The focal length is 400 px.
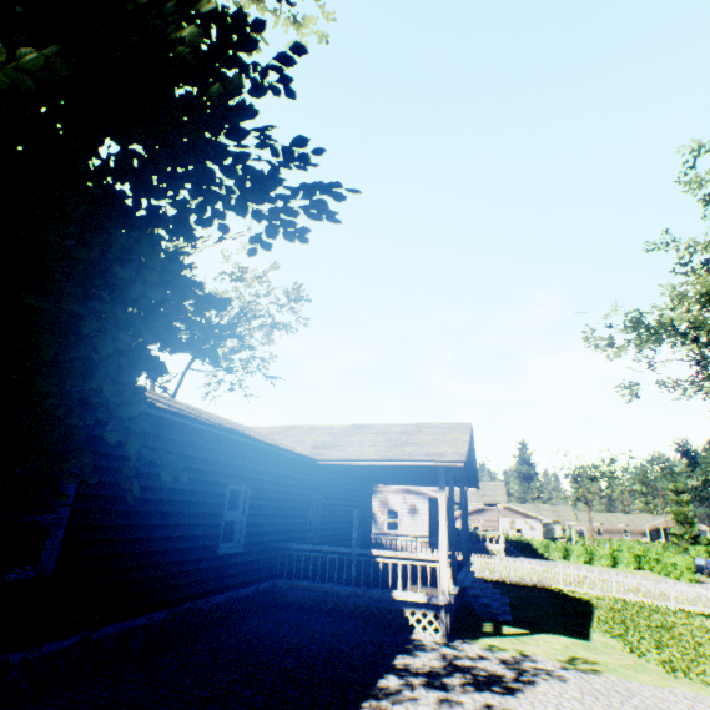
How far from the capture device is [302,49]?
2.20 meters

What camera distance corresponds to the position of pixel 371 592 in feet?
34.6

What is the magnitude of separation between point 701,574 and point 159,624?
2112 inches

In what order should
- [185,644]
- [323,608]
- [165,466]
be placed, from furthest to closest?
[323,608]
[185,644]
[165,466]

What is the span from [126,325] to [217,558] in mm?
9687

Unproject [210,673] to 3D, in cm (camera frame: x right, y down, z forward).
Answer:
(-240, 529, 652)

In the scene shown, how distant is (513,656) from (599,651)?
3.04m

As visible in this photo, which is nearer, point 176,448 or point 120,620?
point 120,620

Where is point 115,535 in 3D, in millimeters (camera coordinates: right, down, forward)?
(-4143, 3150, 6881)

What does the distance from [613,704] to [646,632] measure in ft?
27.8

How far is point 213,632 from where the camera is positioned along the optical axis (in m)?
8.66

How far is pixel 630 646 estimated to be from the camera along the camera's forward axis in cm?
1102

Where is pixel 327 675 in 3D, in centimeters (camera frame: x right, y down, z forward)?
(-49, 569, 694)

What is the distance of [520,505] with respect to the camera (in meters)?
61.4

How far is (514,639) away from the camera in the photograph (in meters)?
10.5

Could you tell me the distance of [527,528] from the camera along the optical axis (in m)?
47.9

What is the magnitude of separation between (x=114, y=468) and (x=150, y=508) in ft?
3.92

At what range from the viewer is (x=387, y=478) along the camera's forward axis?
1756 cm

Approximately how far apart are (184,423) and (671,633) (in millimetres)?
17647

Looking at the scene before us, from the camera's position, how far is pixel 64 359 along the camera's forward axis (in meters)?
1.38

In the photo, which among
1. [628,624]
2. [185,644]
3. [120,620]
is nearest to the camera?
[120,620]

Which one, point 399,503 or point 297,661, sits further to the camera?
point 399,503

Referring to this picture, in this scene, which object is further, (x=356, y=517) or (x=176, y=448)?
(x=356, y=517)
